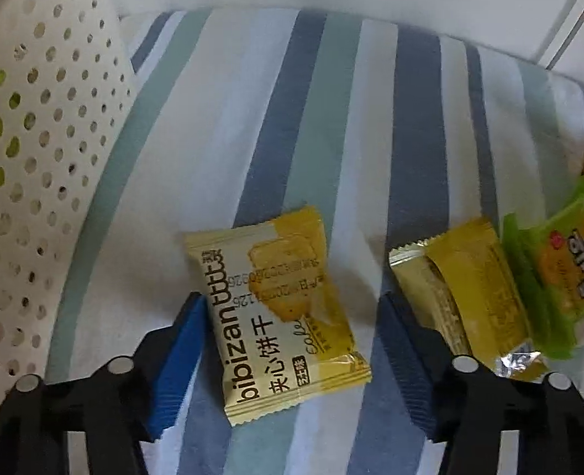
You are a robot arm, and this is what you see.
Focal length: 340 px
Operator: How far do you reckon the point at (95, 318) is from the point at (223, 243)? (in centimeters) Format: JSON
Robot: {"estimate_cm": 6.1}
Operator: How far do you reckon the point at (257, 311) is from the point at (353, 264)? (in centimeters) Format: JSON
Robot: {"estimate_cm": 4.1}
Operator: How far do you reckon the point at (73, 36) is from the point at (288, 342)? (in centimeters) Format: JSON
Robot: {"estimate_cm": 12.7}
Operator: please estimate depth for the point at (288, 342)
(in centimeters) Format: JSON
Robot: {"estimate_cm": 10.9}
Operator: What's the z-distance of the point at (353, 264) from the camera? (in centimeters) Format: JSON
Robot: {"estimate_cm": 12.8}
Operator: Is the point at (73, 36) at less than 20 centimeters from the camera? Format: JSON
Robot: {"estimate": true}
